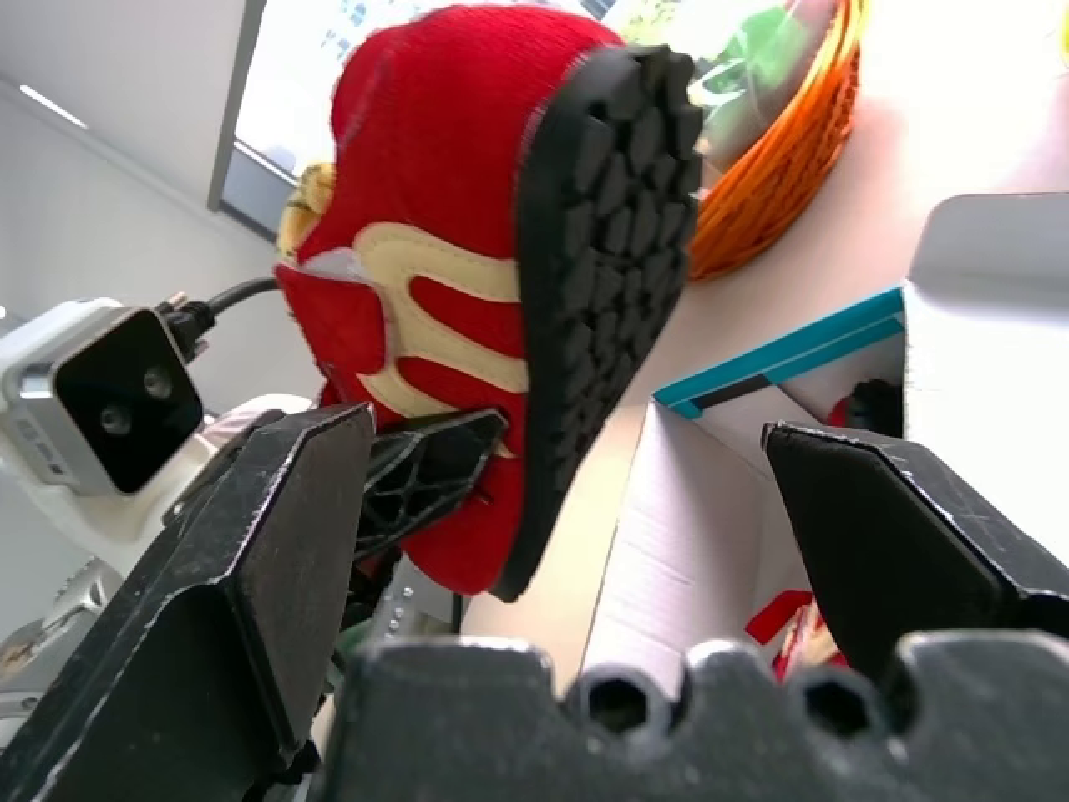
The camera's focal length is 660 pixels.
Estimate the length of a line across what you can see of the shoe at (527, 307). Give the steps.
Real size ~ 8.2 cm
Opposite edges: (305, 234), (649, 348)
Size in pixels = sqrt((649 - 305)**2 + (348 - 234)**2) = 362 px
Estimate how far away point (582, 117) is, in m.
0.104
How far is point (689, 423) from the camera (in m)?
0.324
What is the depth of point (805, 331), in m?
0.252
